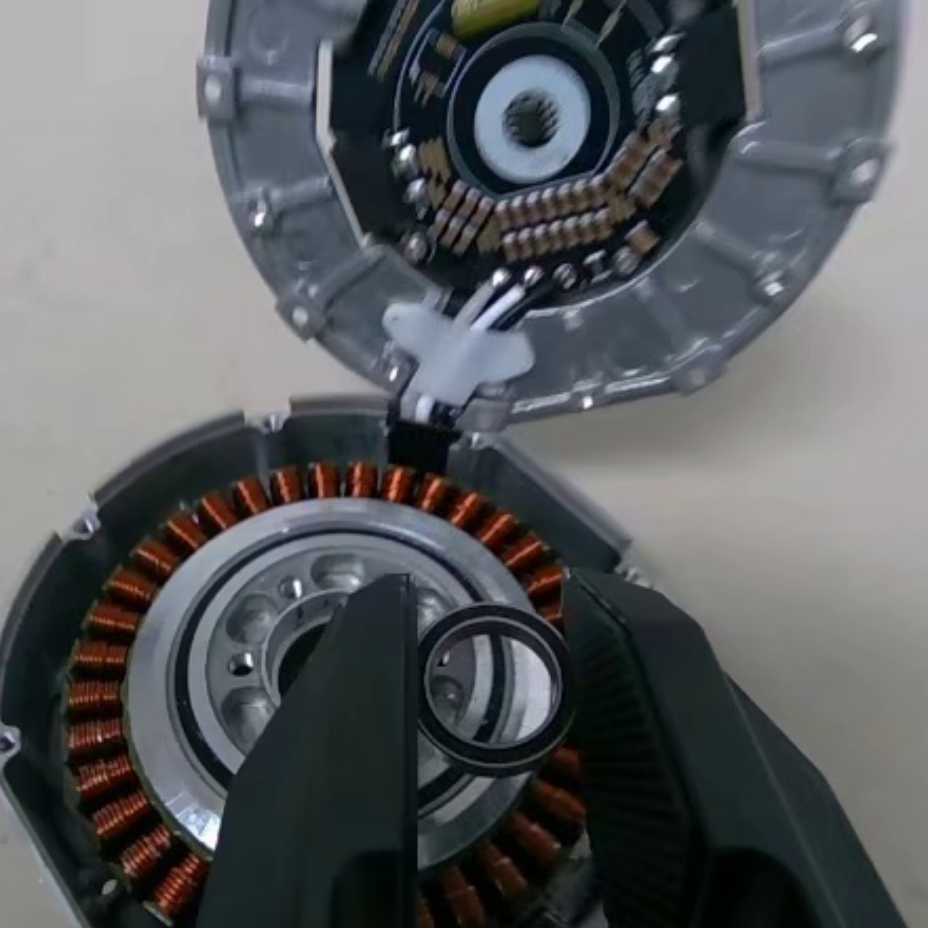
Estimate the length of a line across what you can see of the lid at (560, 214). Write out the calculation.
Physical size ≈ 9.1 cm
Opposite edges: (235, 214), (851, 214)
Apparent size = 851 - 235 = 616 px
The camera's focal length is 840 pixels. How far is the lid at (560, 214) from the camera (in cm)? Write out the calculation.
Depth = focal length · physical size / apparent size = 840 · 9.1 / 616 = 12.4 cm
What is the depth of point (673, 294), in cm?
12.9
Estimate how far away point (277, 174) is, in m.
0.127
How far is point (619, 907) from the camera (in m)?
0.077
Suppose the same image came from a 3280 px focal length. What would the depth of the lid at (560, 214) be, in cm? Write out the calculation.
Depth = focal length · physical size / apparent size = 3280 · 9.1 / 616 = 48.5 cm
